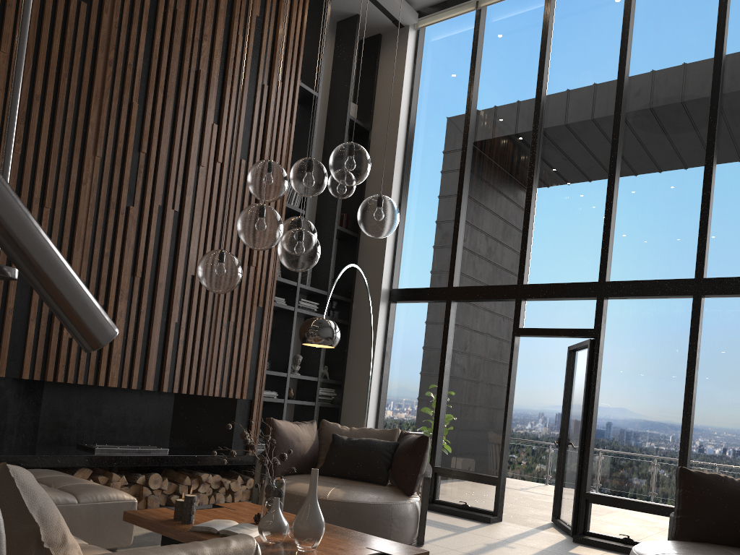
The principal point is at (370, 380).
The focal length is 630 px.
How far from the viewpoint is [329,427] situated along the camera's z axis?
5.95 metres

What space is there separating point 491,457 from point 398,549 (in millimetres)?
3728

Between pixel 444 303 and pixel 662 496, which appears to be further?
pixel 444 303

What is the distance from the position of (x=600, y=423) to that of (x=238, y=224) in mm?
4310

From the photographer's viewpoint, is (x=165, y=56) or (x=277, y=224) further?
(x=165, y=56)

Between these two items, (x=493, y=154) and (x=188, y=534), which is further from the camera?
(x=493, y=154)

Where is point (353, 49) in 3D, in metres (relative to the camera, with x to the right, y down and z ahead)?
(-0.20, -3.98, 7.61)

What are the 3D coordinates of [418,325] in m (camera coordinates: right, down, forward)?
(0.58, -0.66, 7.57)

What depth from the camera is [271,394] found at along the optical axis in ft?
22.7

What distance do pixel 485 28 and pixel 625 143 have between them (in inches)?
94.2

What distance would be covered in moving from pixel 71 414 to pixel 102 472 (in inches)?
25.5

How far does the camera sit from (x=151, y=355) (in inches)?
216

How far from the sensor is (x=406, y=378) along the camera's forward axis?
7.60 m

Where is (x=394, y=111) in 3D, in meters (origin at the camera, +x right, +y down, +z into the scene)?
(0.31, -3.30, 7.75)

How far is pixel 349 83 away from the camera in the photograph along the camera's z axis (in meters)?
7.60

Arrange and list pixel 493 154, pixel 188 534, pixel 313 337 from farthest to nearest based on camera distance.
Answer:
pixel 493 154 → pixel 313 337 → pixel 188 534

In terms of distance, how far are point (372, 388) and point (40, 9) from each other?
4759 mm

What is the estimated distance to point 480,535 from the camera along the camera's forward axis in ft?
19.0

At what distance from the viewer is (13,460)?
14.8 feet

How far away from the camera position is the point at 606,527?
6.01 m

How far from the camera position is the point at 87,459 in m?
4.95

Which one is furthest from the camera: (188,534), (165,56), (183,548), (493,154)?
(493,154)

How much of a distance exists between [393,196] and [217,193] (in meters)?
2.48
